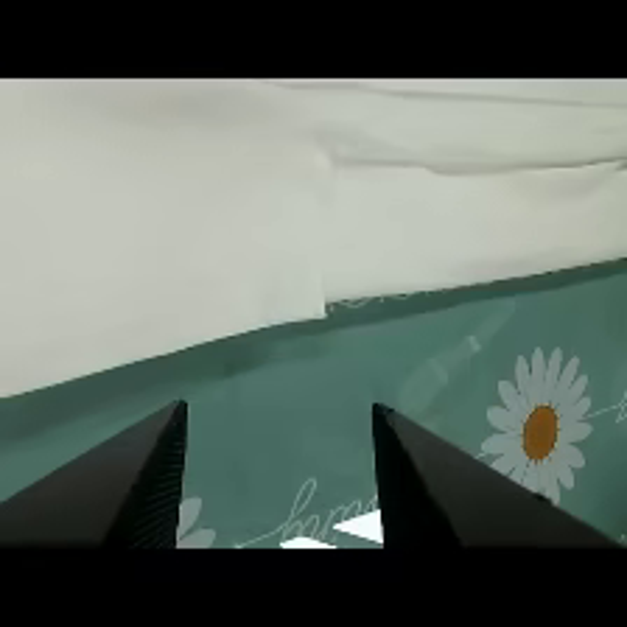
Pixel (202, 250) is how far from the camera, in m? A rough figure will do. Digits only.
0.32
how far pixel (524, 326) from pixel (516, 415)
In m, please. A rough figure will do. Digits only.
0.06
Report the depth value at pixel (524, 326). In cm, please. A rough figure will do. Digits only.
45
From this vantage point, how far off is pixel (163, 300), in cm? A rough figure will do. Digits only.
31
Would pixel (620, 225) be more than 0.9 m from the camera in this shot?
no
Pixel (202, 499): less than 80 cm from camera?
yes
